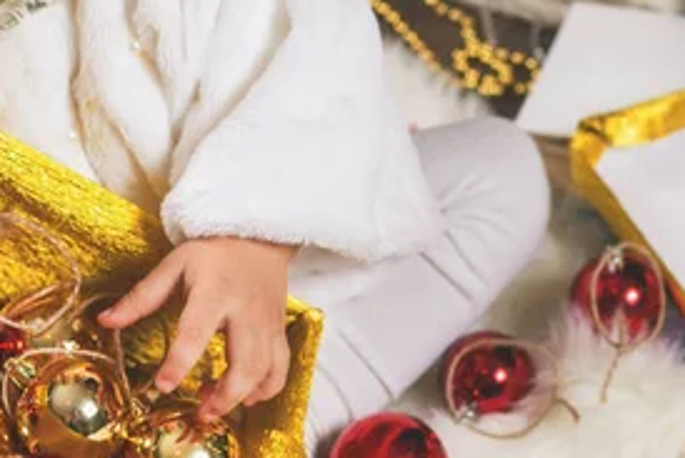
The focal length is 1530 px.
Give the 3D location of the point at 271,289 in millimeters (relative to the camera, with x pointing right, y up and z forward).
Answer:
(-40, -34, 863)

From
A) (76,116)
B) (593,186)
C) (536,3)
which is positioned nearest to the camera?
(76,116)

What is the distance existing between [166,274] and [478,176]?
1.20 feet

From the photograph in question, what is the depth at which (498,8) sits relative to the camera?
150cm

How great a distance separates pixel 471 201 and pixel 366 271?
0.42 feet

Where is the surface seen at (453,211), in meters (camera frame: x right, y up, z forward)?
(0.08, 0.01, 1.13)

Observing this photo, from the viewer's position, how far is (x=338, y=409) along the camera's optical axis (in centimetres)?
108

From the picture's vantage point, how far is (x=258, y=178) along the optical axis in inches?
34.6

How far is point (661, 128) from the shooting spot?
4.04 feet

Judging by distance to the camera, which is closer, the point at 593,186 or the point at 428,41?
the point at 593,186

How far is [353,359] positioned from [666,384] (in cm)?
24

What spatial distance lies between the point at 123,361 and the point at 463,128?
392 mm

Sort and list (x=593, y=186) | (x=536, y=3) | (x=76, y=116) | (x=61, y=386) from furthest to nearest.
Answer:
(x=536, y=3)
(x=593, y=186)
(x=76, y=116)
(x=61, y=386)

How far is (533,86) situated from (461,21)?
173 mm

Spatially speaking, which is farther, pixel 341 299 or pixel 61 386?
pixel 341 299

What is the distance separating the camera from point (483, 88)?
1422 millimetres

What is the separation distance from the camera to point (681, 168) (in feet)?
4.02

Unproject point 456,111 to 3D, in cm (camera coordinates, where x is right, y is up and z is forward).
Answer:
(10, 10, 136)

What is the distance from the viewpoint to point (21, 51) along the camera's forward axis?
0.95 m

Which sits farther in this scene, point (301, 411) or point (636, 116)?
point (636, 116)

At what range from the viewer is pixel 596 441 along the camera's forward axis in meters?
1.10

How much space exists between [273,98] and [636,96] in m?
0.52

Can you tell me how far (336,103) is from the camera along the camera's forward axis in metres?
0.92
